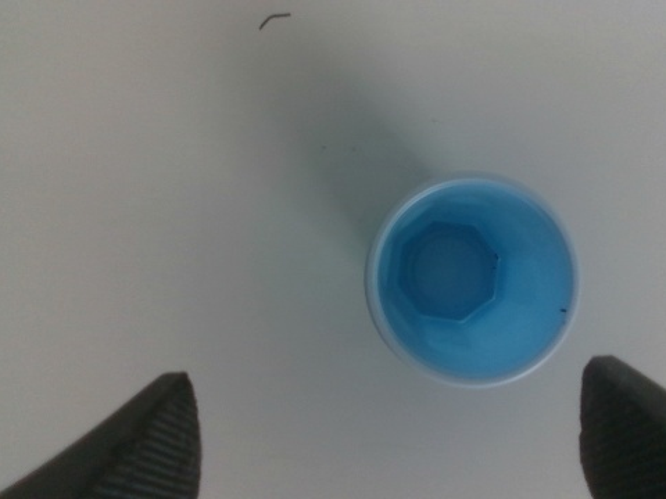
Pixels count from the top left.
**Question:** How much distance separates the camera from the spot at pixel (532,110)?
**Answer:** Approx. 28 cm

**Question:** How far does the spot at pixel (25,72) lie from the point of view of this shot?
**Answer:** Approx. 30 cm

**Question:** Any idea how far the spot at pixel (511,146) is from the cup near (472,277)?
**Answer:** Approx. 6 cm

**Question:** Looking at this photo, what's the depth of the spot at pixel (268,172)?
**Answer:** Approx. 29 cm

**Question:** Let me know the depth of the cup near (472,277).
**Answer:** Approx. 28 cm

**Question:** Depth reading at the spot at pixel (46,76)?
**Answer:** Approx. 30 cm

